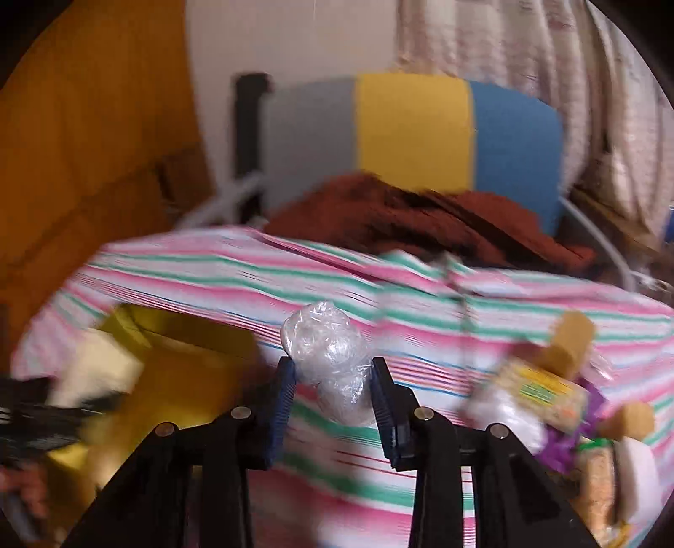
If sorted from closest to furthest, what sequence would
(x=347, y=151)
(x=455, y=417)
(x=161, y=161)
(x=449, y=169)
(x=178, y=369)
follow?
(x=455, y=417) < (x=178, y=369) < (x=449, y=169) < (x=347, y=151) < (x=161, y=161)

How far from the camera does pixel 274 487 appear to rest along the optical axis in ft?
0.497

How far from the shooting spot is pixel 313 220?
480 millimetres

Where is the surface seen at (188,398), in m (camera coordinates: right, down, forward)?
(-0.144, 0.106, 0.218)

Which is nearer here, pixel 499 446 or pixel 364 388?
pixel 499 446

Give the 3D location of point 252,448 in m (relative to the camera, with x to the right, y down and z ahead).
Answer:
(-0.022, 0.044, 0.063)

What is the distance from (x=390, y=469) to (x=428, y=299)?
196 mm

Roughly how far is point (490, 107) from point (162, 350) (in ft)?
3.365

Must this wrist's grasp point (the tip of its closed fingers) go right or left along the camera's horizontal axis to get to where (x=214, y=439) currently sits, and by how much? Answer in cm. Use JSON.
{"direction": "left", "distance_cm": 3.5}

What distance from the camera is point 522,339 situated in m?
0.231

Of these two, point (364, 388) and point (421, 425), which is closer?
point (421, 425)

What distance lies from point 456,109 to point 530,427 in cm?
86.1

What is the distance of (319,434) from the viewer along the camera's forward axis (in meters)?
0.186

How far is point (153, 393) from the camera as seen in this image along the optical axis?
22.1 cm

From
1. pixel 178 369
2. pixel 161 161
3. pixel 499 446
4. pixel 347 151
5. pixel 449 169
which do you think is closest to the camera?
pixel 499 446

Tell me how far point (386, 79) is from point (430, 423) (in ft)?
3.059

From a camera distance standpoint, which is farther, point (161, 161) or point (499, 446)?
point (161, 161)

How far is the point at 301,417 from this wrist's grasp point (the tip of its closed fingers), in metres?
0.098

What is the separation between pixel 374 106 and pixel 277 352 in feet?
2.657

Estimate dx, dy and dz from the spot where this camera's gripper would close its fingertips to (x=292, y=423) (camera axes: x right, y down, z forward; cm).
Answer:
(-3.3, 7.0, 6.4)

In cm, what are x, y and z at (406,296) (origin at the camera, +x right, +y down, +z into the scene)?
(9.0, 0.3, 29.6)

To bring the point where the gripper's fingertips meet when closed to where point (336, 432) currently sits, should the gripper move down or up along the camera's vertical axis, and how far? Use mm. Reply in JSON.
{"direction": "down", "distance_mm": 75}

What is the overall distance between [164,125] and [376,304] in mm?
1262

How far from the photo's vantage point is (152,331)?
290 mm

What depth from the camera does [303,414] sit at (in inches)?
7.84

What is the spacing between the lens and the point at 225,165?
121.2cm

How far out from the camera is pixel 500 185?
660 millimetres
